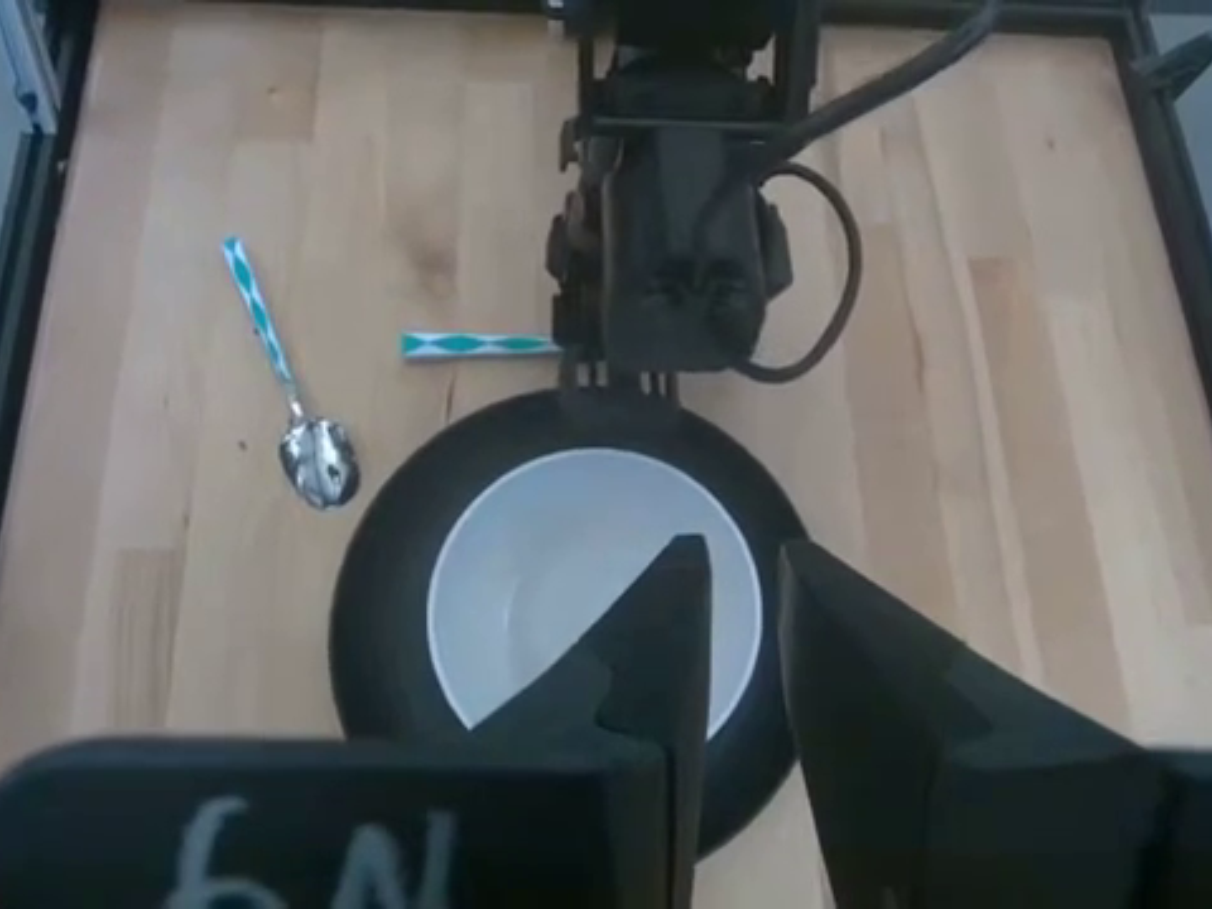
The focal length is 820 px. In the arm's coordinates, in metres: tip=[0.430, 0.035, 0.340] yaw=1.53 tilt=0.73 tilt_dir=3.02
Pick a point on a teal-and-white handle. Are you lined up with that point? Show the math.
Teal-and-white handle: at (425, 344)
Where the gripper would land if it went straight down: (634, 724)
Offset right in the picture ≈ -0.130 m
Offset up in the picture ≈ 0.210 m
Picture right, in the arm's axes = (cos(yaw), sin(yaw)) = (cos(1.53), sin(1.53)) = (0.041, 0.999)
Picture up, in the arm's axes = (-sin(yaw), cos(yaw)) = (-0.999, 0.041)
Move = offset right × picture right + offset up × picture up = -0.130 × (0.041, 0.999) + 0.210 × (-0.999, 0.041) = (-0.215, -0.121) m
Target = tip + move = (0.430, 0.035) + (-0.215, -0.121) = (0.215, -0.086) m
Distance to move = √((-0.215)² + (-0.121)²) = 0.247 m
Lined up (within 0.02 m)? 0.247 ≥ 0.02, so no
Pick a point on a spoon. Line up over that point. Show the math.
Spoon: at (319, 453)
Where the gripper would land if it went straight down: (634, 724)
Offset right in the picture ≈ -0.181 m
Offset up in the picture ≈ 0.141 m
Picture right, in the arm's axes = (cos(yaw), sin(yaw)) = (cos(1.53), sin(1.53)) = (0.041, 0.999)
Picture up, in the arm's axes = (-sin(yaw), cos(yaw)) = (-0.999, 0.041)
Move = offset right × picture right + offset up × picture up = -0.181 × (0.041, 0.999) + 0.141 × (-0.999, 0.041) = (-0.148, -0.175) m
Target = tip + move = (0.430, 0.035) + (-0.148, -0.175) = (0.282, -0.140) m
Distance to move = √((-0.148)² + (-0.175)²) = 0.229 m
Lined up already (within 0.02 m)? 0.229 ≥ 0.02, so no
